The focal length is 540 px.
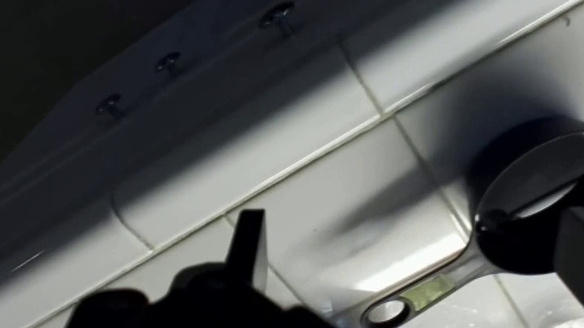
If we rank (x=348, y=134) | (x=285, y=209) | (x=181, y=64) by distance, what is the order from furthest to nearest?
(x=181, y=64) → (x=285, y=209) → (x=348, y=134)

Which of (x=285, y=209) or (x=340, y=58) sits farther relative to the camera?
(x=285, y=209)

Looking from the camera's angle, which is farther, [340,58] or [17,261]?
[17,261]

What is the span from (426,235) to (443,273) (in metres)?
0.043

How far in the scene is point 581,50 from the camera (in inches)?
10.65

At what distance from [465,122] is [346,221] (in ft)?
0.290

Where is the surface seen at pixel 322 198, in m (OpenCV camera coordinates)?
(0.017, 0.019, 0.309)

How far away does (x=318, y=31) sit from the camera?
31.8cm

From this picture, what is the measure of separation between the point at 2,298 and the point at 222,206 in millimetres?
145

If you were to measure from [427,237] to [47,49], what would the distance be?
100.3 centimetres

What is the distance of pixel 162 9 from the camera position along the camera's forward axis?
1.061 m

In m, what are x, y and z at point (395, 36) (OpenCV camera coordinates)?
(0.051, -0.063, 0.267)

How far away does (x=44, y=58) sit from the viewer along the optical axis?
1114mm

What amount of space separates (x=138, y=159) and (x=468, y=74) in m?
0.190

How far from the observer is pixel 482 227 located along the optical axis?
0.935ft

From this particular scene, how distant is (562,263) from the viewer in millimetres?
155

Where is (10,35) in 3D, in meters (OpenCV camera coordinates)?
(-0.554, -0.255, 1.096)

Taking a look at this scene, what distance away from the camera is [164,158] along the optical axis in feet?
0.970

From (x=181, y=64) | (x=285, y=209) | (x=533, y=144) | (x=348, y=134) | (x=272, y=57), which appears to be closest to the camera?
(x=533, y=144)

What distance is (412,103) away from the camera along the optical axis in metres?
0.283

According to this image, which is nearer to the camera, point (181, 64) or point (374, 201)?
point (374, 201)

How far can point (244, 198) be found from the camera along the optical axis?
1.008ft

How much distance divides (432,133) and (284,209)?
9.3 centimetres
